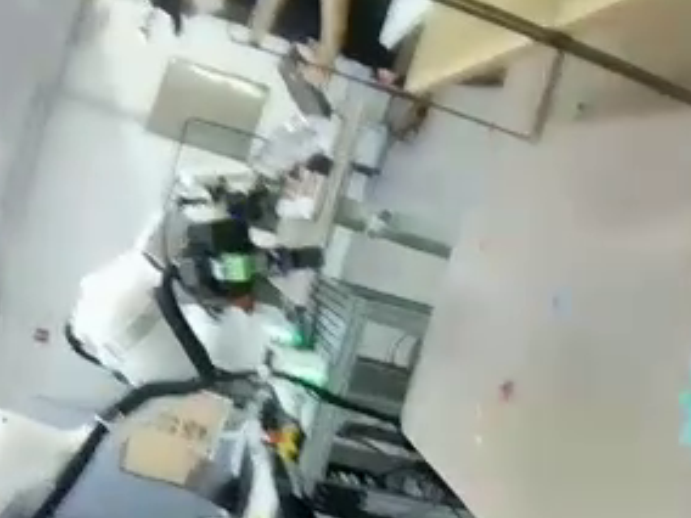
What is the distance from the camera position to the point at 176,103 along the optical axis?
5947 millimetres

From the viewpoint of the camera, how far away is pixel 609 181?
30.32 inches

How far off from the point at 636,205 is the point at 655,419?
20.1 centimetres

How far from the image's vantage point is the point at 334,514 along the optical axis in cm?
245.4

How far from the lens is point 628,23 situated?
81.7 centimetres

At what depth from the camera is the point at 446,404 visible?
39.89 inches

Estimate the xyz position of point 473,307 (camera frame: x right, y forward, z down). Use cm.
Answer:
(15.0, 102.5, 5.7)

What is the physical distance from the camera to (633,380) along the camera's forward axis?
0.63 metres

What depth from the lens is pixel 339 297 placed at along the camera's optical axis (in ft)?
8.34

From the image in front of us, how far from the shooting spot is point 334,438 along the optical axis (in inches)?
100.96

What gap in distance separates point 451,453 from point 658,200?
0.41 meters

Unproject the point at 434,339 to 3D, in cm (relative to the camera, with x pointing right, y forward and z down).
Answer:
(11.4, 113.1, 10.4)

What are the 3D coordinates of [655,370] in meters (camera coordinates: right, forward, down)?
(0.223, 0.601, 0.079)

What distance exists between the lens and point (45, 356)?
19.196ft

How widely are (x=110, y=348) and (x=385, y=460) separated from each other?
1.78 m
